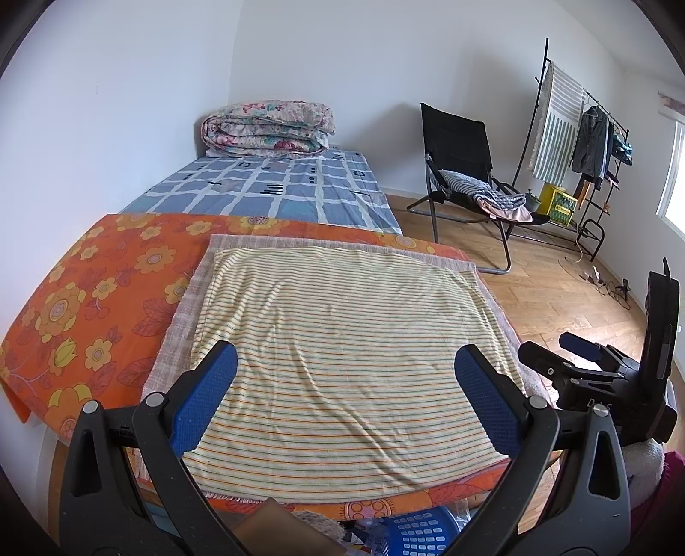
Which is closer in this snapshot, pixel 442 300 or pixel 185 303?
pixel 185 303

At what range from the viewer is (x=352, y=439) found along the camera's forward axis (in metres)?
0.273

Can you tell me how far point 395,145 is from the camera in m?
1.751

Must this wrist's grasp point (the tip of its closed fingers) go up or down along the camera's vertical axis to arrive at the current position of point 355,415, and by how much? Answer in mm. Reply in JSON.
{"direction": "down", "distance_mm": 149}

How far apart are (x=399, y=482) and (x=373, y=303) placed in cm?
30.9

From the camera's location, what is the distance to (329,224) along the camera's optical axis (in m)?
0.759

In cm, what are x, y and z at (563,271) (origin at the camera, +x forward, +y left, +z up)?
(150.1, -168.0, -1.5)

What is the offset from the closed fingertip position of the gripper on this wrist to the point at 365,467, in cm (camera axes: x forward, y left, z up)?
(11.5, -2.7, -19.7)

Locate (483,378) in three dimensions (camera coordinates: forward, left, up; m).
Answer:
(0.084, -0.053, -0.041)

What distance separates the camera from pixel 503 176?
1829 mm

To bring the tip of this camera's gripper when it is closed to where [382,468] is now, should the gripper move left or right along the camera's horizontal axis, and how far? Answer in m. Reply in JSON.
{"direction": "right", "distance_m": 0.047}

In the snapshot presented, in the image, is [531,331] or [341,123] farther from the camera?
[341,123]

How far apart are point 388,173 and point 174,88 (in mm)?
1546

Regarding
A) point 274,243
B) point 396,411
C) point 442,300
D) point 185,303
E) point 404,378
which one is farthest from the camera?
point 274,243

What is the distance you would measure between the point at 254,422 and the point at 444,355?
1.011 feet

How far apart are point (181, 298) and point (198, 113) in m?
1.263

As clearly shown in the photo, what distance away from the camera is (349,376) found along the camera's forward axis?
0.345 metres

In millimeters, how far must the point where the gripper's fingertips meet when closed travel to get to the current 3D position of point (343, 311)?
314

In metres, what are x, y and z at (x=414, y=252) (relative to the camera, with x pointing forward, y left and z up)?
(0.636, -0.176, 0.043)

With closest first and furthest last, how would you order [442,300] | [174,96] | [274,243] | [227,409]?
[227,409] → [442,300] → [274,243] → [174,96]

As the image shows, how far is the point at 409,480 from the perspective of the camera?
9.18 inches

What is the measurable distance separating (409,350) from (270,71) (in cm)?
187.5

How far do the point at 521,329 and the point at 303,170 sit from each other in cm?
123.7

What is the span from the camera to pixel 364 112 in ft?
5.268

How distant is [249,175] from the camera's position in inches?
40.38

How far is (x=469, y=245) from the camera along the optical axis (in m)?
1.510

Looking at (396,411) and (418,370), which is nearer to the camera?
(396,411)
